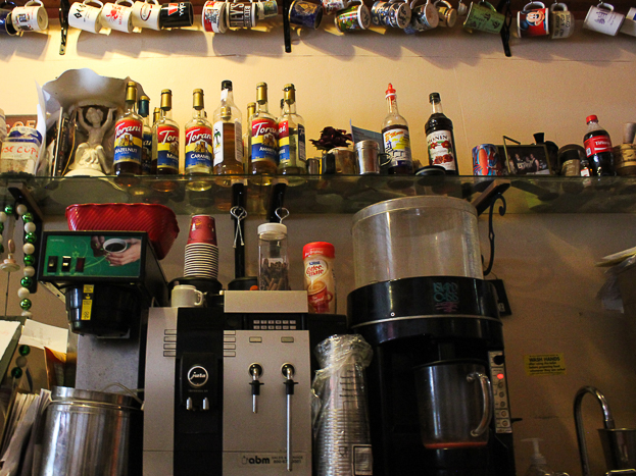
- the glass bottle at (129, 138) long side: 0.28m
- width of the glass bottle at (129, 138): 0.08m
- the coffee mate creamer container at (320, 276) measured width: 0.08m
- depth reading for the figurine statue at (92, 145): 2.54m
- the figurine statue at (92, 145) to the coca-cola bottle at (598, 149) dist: 1.57m
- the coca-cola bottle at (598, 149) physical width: 0.08m
